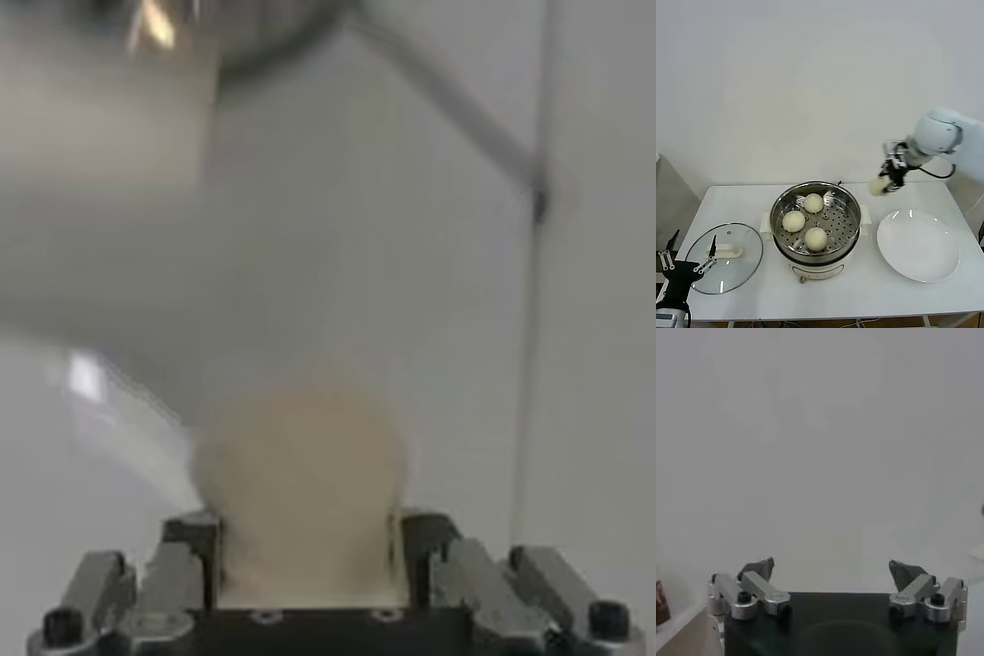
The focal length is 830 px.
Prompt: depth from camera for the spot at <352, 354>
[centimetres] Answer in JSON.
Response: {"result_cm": 51.2}

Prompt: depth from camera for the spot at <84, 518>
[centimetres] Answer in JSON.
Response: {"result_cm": 43.6}

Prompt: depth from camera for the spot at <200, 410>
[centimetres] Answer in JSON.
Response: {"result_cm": 47.0}

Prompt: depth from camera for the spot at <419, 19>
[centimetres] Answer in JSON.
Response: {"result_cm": 54.5}

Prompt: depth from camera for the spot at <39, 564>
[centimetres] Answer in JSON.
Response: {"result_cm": 42.6}

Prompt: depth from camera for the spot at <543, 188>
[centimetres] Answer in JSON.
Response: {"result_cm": 57.9}

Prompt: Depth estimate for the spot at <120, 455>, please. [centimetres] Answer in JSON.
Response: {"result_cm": 44.0}

